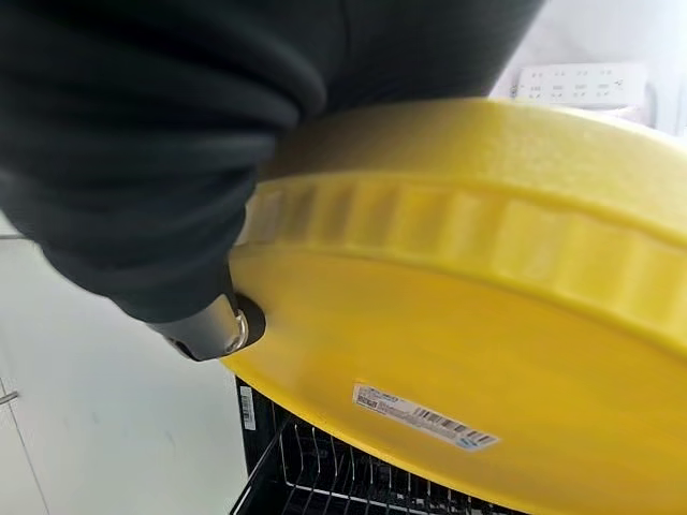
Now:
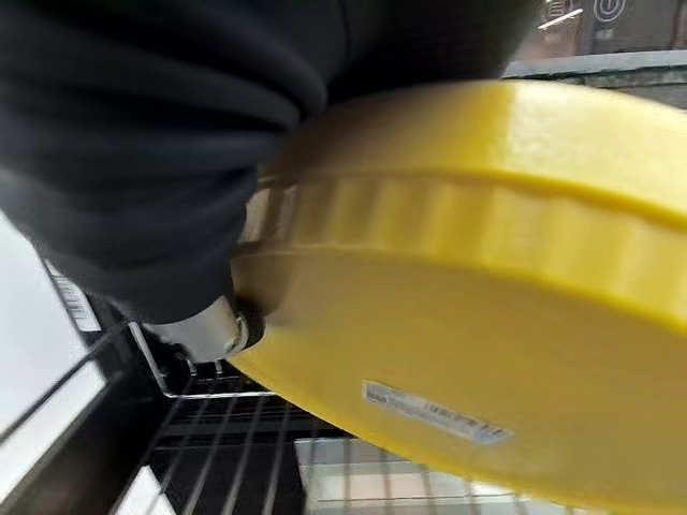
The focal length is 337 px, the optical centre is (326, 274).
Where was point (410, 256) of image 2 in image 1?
moved
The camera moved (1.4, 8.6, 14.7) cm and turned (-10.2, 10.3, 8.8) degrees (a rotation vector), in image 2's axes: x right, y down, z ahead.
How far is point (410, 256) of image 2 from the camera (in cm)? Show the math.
Same point in image 1: it moved, so can't triangulate
Depth ≈ 6.8 cm
